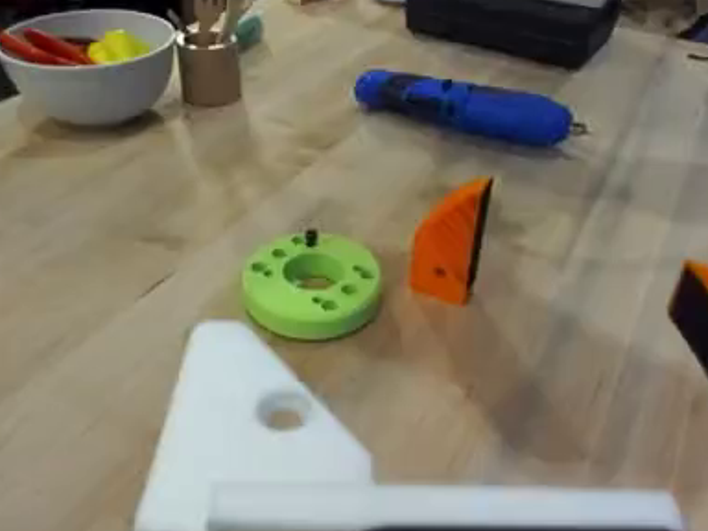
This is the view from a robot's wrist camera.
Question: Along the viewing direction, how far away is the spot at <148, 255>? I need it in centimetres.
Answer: 46.6 centimeters

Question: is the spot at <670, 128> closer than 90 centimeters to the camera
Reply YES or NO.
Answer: YES

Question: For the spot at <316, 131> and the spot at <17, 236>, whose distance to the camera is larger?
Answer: the spot at <316, 131>

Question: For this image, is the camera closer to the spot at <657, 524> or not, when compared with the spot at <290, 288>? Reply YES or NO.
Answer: YES

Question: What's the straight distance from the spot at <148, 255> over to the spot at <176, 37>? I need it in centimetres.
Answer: 24.7 centimeters

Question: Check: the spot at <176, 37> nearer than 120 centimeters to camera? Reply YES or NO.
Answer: YES

